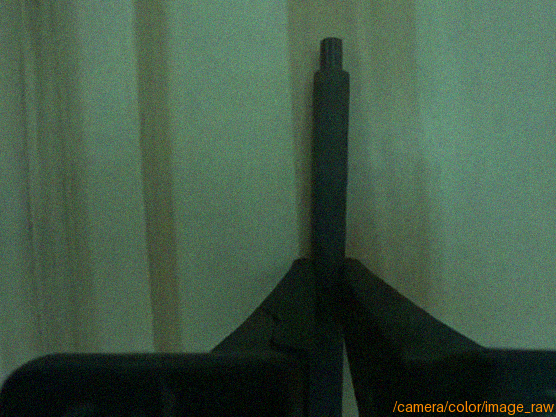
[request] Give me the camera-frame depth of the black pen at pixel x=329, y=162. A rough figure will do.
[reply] 0.10 meters.
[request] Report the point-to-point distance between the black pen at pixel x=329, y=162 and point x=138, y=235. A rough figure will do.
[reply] 0.05 meters.
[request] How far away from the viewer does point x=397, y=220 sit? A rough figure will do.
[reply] 0.10 meters.
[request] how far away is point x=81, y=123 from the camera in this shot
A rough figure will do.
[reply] 0.10 meters.
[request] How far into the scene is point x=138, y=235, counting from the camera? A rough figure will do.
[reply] 0.10 meters.
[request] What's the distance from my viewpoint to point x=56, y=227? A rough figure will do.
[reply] 0.10 meters.
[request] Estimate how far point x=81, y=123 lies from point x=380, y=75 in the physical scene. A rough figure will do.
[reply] 0.08 meters.
